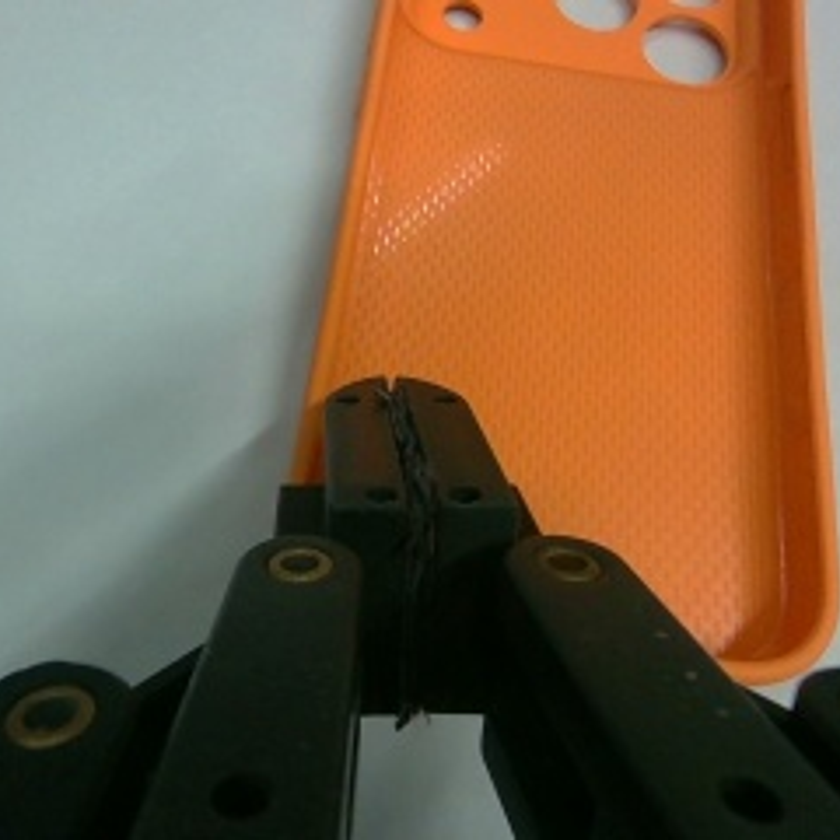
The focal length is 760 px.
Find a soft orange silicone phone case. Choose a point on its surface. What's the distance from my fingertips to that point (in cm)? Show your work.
Where the fingertips would meet: at (383, 471), depth ≈ 11.4 cm
Soft orange silicone phone case: at (579, 271), depth ≈ 12.6 cm
Ahead = object depth - fingertip depth = 12.6 - 11.4 = 1.2 cm
Right of the fingertips ≈ 3.4 cm
Down from the fingertips ≈ -3.2 cm
Straight-line distance = √(ahead² + right² + down²) = √(1.2² + 3.4² + (-3.2)²) = 4.8 cm
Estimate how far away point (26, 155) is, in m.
0.133
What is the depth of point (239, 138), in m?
0.136
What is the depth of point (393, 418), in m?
0.089
